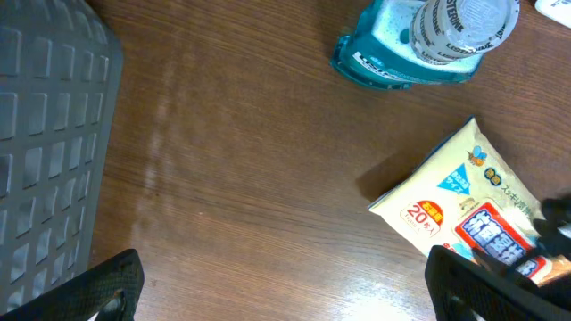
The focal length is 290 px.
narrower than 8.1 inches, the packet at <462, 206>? Yes
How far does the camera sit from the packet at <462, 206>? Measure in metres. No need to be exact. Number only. 0.28
